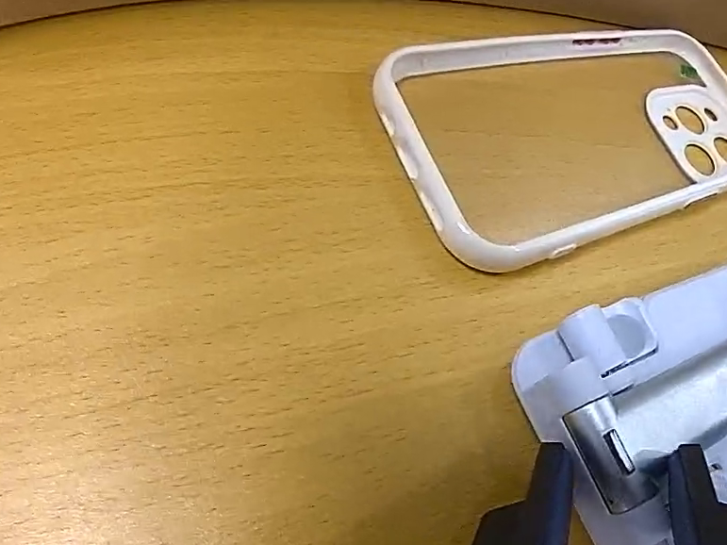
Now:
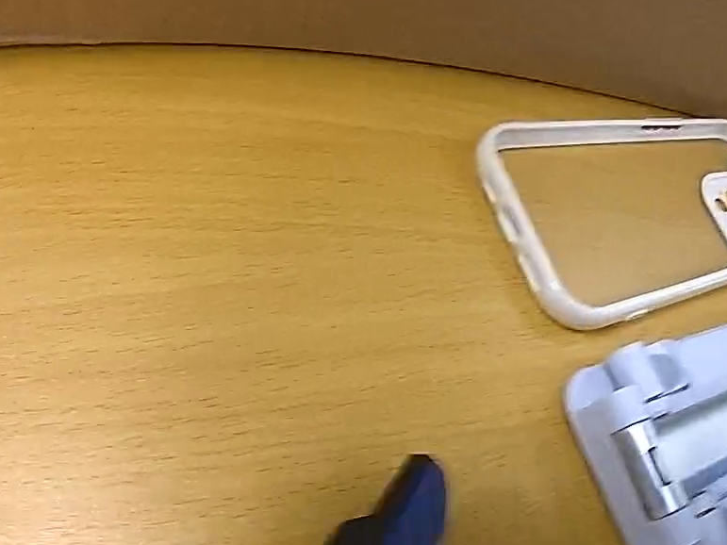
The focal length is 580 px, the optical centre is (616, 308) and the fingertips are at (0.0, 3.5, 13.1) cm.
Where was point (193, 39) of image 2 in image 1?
[74, 8]
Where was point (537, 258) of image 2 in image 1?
[440, 194]
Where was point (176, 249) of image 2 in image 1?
[45, 233]
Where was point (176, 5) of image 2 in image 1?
out of view
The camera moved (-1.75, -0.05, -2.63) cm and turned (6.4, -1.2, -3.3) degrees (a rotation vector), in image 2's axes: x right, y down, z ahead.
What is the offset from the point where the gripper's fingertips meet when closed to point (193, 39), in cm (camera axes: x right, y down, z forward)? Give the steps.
In image 1: (74, 8)
Lens distortion: too large to triangulate
Depth by eye ≈ 13.0 cm
Right of the camera ≈ -13.2 cm
Down from the camera ≈ -8.4 cm
From the fingertips = (right, down, depth) - fingertips = (-13.2, -8.4, 13.0) - (0.0, 3.5, 13.1) = (-13.2, -11.9, -0.1) cm
If I closed now, would that point be between the fingertips? no
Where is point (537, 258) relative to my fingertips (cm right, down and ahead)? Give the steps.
In image 1: (440, 194)
Lens distortion: too large to triangulate
Depth by eye ≈ 16.9 cm
Right of the camera = (x - centre x) · depth / focal length = (537 - 616) · 16.9 / 580 = -2.3 cm
Down from the camera = (y - centre y) · depth / focal length = (258 - 308) · 16.9 / 580 = -1.5 cm
From the fingertips = (right, down, depth) - fingertips = (-2.3, -1.5, 16.9) - (0.0, 3.5, 13.1) = (-2.3, -5.0, 3.8) cm
If I closed now, would that point be between the fingertips? no
